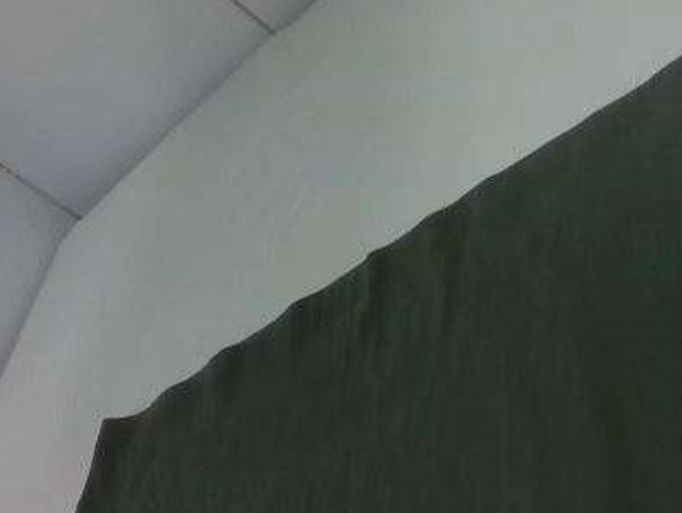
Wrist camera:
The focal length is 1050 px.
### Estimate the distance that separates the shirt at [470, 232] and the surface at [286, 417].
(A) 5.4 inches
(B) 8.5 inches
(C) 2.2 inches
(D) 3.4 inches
A

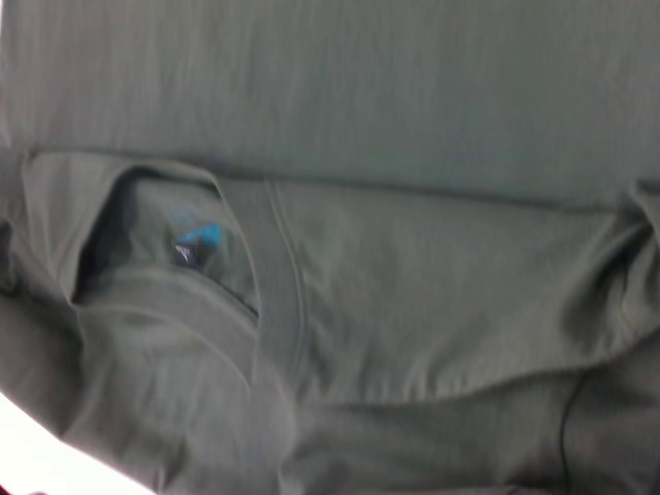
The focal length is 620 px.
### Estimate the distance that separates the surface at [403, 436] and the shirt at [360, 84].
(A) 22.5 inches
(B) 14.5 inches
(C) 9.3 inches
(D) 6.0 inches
D

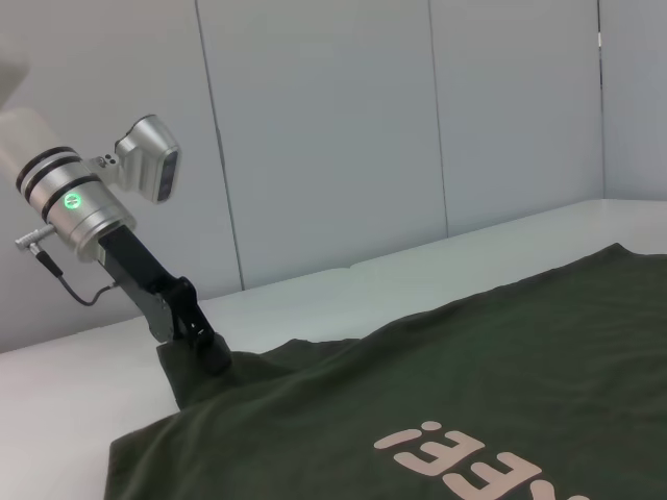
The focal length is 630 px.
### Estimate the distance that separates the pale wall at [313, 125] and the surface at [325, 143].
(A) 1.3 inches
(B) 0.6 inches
A

